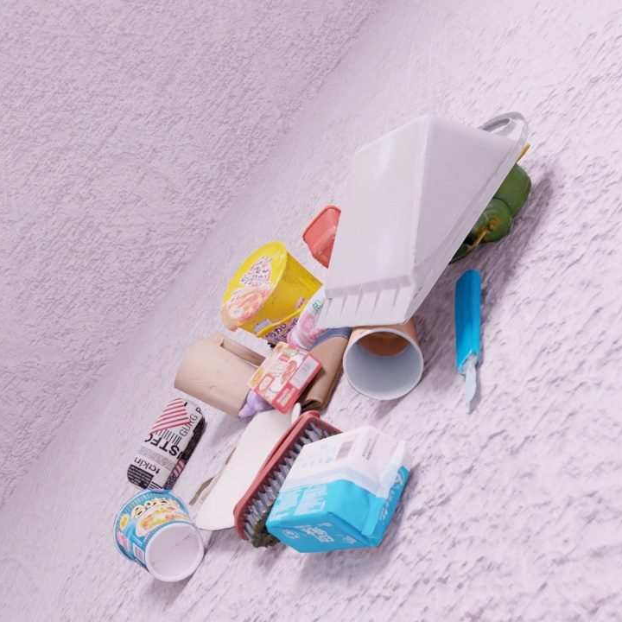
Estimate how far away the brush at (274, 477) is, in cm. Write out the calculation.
Opposite edges: (318, 412), (246, 540)
Physical size across the line of sight ≈ 14.9 cm
Size in the image = √((318 − 246)² + (540 − 412)²) = 147 px
Focal length ≈ 790 px
Depth = focal length × physical size / size in the image = 790 × 14.9 / 147 = 80.1 cm
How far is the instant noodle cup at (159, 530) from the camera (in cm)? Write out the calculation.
Opposite edges: (163, 489), (163, 581)
Physical size across the line of sight ≈ 11.3 cm
Size in the image = 581 − 489 = 92 px
Depth = focal length × physical size / size in the image = 790 × 11.3 / 92 = 97.0 cm
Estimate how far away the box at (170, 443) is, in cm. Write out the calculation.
Opposite edges: (194, 403), (142, 489)
Physical size across the line of sight ≈ 16.2 cm
Size in the image = √((194 − 142)² + (489 − 403)²) = 100 px
Depth = focal length × physical size / size in the image = 790 × 16.2 / 100 = 128.0 cm
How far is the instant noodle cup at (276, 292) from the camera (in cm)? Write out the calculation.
Opposite edges: (284, 245), (227, 328)
Physical size across the line of sight ≈ 14.5 cm
Size in the image = √((284 − 227)² + (328 − 245)²) = 101 px
Depth = focal length × physical size / size in the image = 790 × 14.5 / 101 = 113.4 cm
